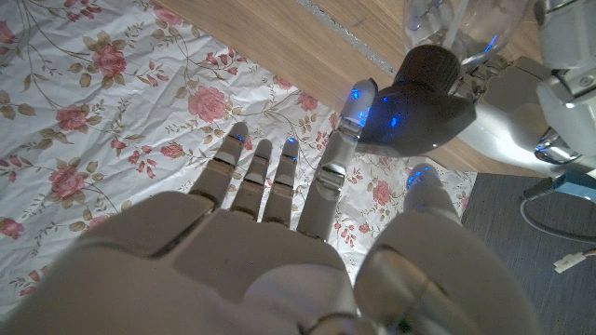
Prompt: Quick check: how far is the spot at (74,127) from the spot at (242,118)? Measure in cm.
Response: ~32.5 centimeters

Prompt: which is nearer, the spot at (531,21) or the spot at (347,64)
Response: The spot at (531,21)

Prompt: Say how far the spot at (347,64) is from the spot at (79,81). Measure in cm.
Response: ~53.0 centimeters

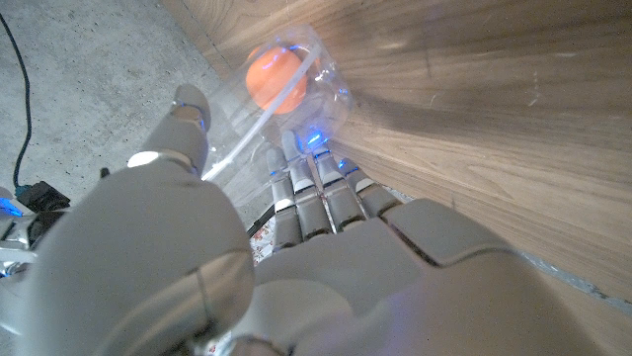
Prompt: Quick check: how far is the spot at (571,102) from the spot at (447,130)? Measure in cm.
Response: ~7.1 centimeters

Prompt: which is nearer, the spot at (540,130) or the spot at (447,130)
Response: The spot at (540,130)

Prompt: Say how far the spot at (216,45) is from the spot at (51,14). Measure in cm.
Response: ~42.1 centimeters

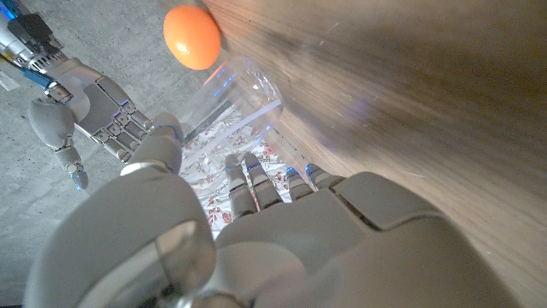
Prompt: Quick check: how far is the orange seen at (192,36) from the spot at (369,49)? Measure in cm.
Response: ~23.9 centimeters

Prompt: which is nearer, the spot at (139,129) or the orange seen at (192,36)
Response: The orange seen at (192,36)

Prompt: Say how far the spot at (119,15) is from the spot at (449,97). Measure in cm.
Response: ~90.7 centimeters

